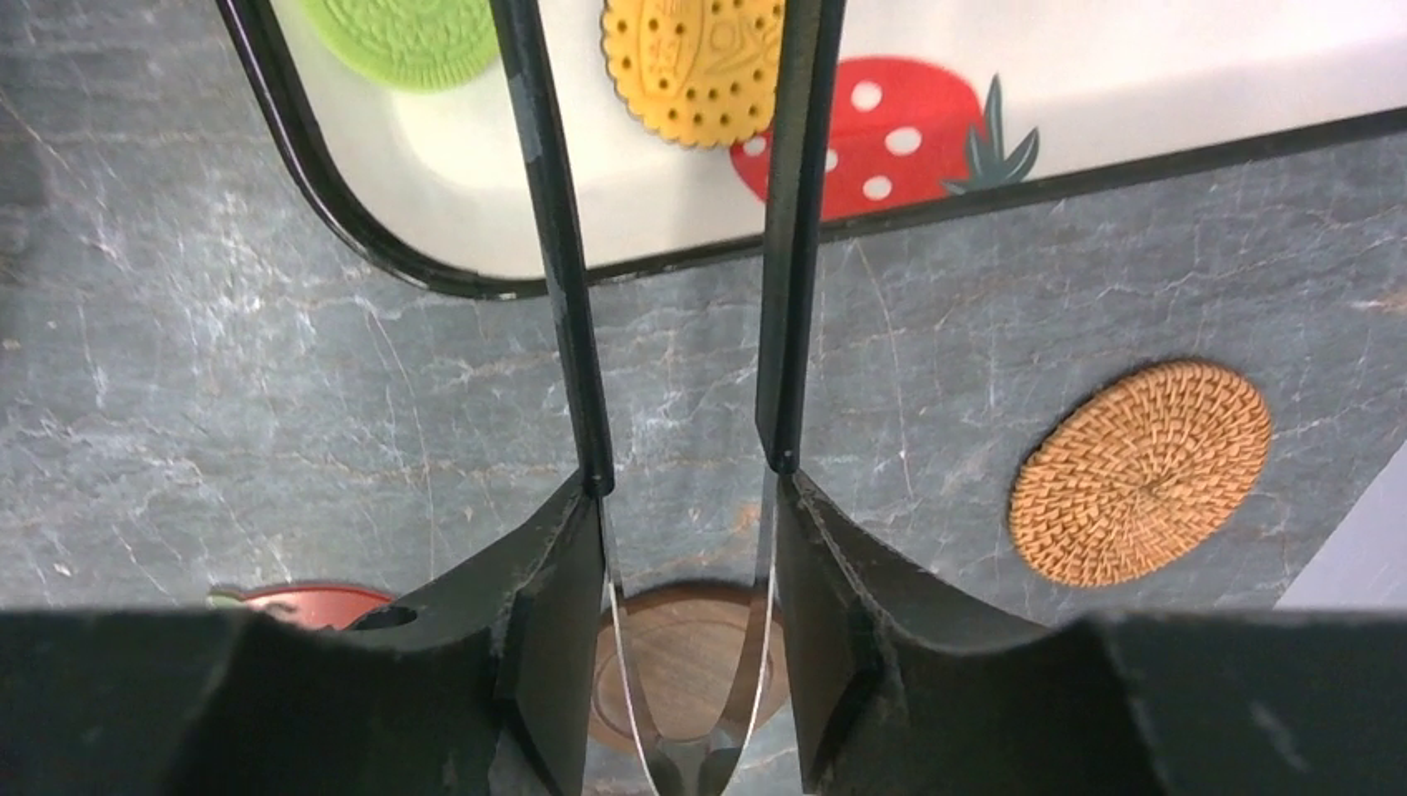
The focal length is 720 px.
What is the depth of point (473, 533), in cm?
23.0
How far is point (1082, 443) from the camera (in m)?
0.246
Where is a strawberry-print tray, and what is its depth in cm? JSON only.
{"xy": [999, 92], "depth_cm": 18.4}
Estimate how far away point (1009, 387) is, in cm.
23.6
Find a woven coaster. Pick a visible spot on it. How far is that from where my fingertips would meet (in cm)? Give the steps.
Where the fingertips would meet: pixel (692, 481), depth: about 15.0 cm
Woven coaster: pixel (1140, 473), depth: about 25.5 cm
Ahead = object depth - fingertip depth = 25.5 - 15.0 = 10.5 cm
Right of the fingertips: about 16.0 cm
Down from the fingertips: about 0.9 cm
Distance = sqrt(ahead^2 + right^2 + down^2) = sqrt(10.5^2 + 16.0^2 + 0.9^2) = 19.2 cm
